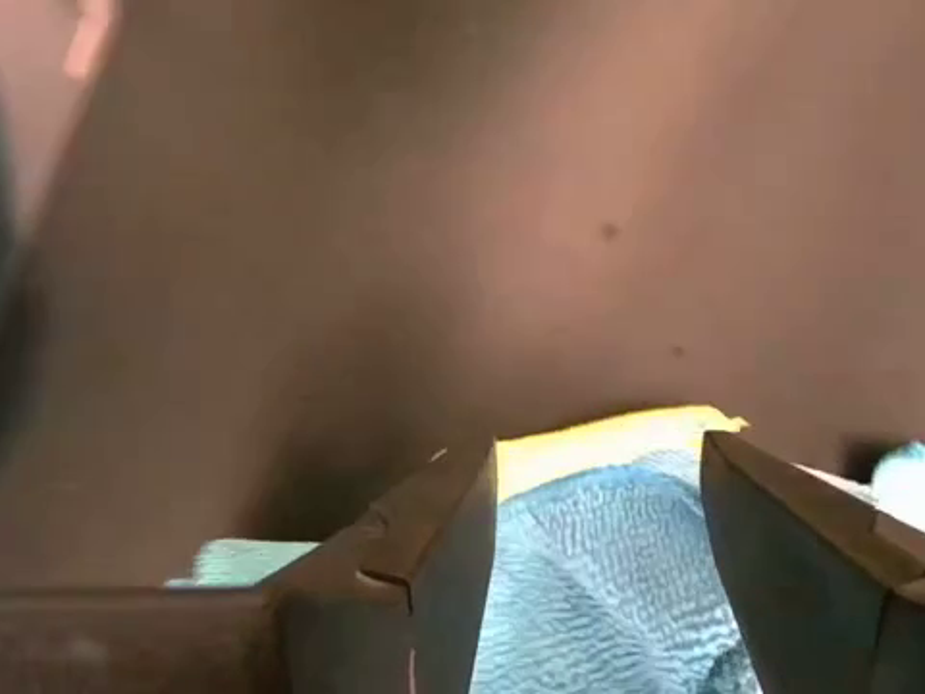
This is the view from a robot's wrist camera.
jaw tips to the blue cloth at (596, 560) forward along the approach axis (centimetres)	3.9
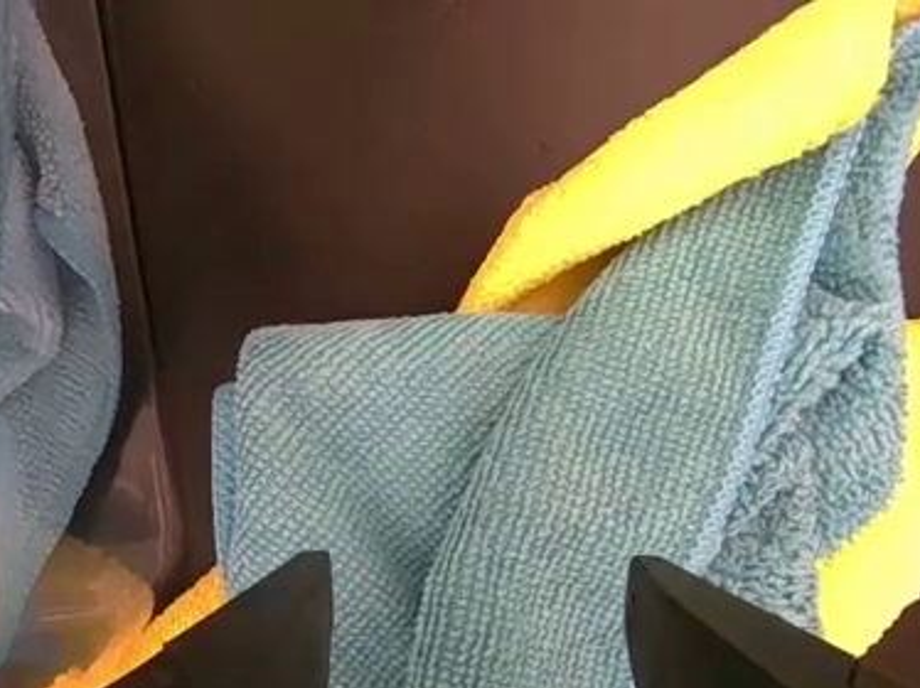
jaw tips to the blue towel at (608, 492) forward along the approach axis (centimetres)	2.3
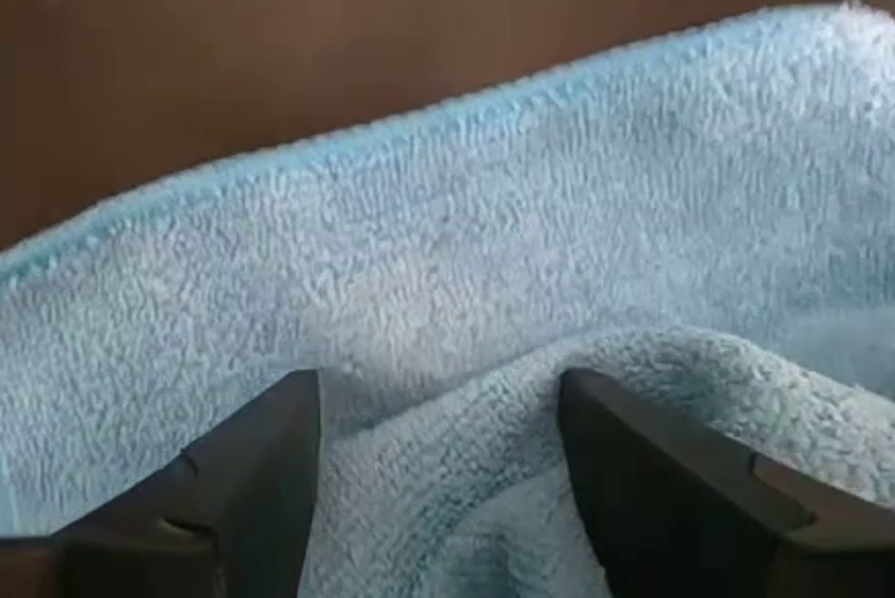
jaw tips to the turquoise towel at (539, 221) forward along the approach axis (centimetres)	1.2
